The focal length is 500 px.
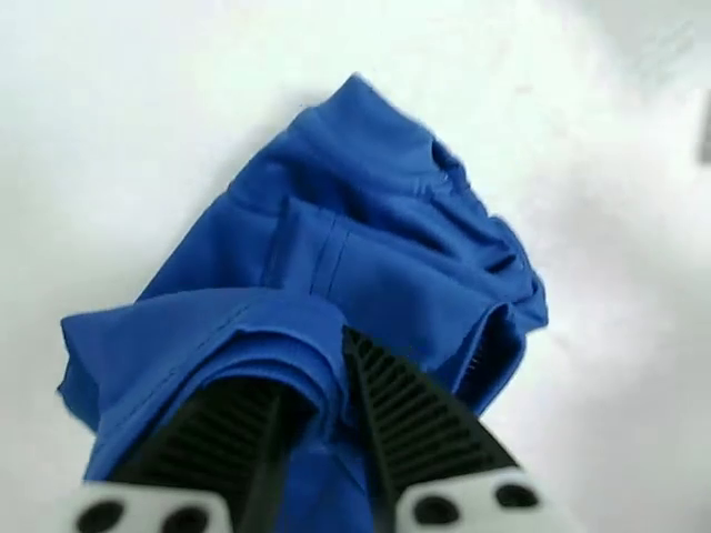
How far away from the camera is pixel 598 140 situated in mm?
191

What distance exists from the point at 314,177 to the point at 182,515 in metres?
0.123

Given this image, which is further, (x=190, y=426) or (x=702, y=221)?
(x=702, y=221)

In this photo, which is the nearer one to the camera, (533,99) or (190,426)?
(190,426)

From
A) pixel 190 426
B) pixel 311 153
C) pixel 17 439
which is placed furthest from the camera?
pixel 17 439

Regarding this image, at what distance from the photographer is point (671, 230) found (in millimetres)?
196

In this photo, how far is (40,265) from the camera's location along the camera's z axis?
0.700 feet

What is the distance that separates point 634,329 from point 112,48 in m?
0.235

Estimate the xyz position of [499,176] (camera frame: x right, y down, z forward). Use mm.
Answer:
(56, -35, 196)

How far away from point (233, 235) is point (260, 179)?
0.87 inches

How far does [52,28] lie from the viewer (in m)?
0.194

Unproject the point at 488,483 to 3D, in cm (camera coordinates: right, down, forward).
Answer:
(2.1, 3.4, 7.9)

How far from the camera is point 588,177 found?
19.4 cm

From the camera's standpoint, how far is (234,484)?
0.082 m

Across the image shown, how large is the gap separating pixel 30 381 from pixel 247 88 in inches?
6.33

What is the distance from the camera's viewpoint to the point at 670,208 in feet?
0.639

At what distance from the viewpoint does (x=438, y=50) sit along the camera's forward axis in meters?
0.188

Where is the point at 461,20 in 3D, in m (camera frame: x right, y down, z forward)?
(0.039, -0.090, 0.186)

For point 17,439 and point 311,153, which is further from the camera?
point 17,439

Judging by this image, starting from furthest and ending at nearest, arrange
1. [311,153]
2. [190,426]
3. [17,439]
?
[17,439]
[311,153]
[190,426]

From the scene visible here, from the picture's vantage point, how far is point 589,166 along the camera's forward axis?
0.193m

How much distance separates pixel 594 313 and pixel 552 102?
85 mm

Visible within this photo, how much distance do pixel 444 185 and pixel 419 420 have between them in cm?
10.9
